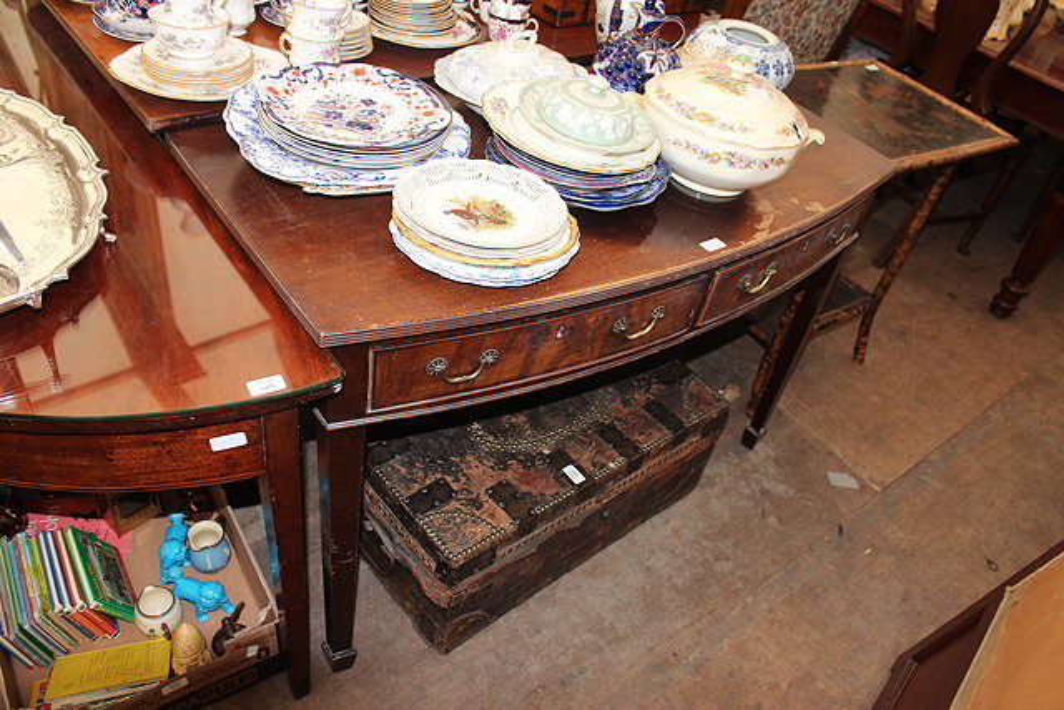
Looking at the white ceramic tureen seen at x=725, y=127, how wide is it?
Roughly 26 cm.
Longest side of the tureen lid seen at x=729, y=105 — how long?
Somewhere around 24 cm.
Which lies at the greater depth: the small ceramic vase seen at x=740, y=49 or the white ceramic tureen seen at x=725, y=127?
Looks like the small ceramic vase.
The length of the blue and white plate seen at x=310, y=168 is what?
Roughly 32 cm at its longest.
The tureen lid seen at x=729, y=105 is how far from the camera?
Somewhere near 173 cm.
